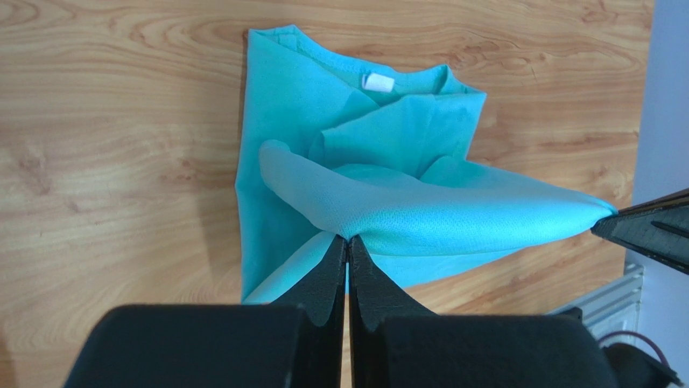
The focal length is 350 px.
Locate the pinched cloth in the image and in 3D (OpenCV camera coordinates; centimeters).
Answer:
(421,215), at (3.2, 0.8, 15.8)

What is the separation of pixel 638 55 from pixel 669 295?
0.442 metres

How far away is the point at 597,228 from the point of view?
0.861 feet

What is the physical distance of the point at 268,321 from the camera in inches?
1.28

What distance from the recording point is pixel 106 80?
0.238 m

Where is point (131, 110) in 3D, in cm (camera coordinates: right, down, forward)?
(-15.5, -6.2, 24.7)

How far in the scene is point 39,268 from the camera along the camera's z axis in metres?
0.237

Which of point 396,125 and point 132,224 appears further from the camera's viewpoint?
point 396,125

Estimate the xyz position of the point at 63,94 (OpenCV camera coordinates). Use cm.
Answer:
(-18.9, -6.8, 22.8)

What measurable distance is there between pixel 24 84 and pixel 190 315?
10.99 inches

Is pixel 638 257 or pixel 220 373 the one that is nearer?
pixel 220 373

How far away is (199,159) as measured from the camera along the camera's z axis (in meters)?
0.273

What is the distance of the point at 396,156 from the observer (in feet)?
1.098

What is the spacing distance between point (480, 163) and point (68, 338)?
0.422 m

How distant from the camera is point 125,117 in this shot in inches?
9.70

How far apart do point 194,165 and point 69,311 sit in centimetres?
13.6

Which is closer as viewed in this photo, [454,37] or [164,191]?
[164,191]

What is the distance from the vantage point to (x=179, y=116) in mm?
262
